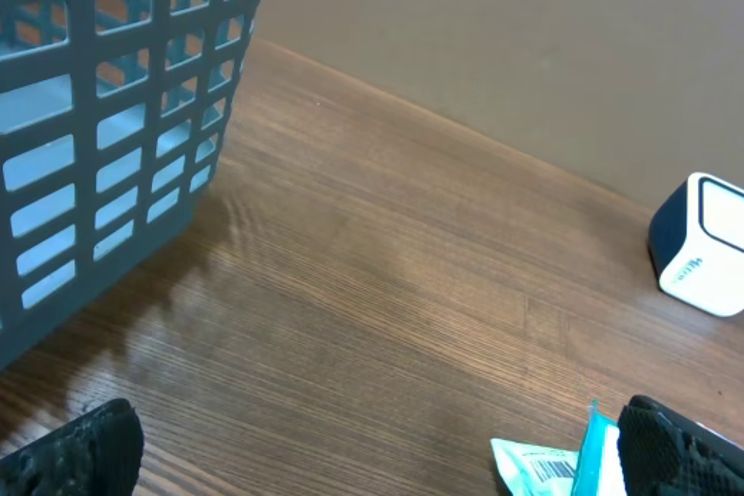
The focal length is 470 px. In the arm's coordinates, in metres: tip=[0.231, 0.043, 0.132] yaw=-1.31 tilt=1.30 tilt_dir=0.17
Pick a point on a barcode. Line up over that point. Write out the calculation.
Barcode: at (549, 466)
Spot straight below the gripper: below the image
Gap right in the image ≈ 0.134 m
Gap up in the image ≈ 0.059 m
Image right, in the arm's axes = (cos(yaw), sin(yaw)) = (cos(-1.31), sin(-1.31)) = (0.258, -0.966)
Image up, in the arm's axes = (-sin(yaw), cos(yaw)) = (0.966, 0.258)
Move = gap right × image right + gap up × image up = 0.134 × (0.258, -0.966) + 0.059 × (0.966, 0.258) = (0.092, -0.114) m
New position = tip + move = (0.231, 0.043) + (0.092, -0.114) = (0.323, -0.071) m
Distance to move = √(0.092² + (-0.114)²) = 0.146 m
Lined up to begin with (within 0.02 m)? 0.146 ≥ 0.02, so no
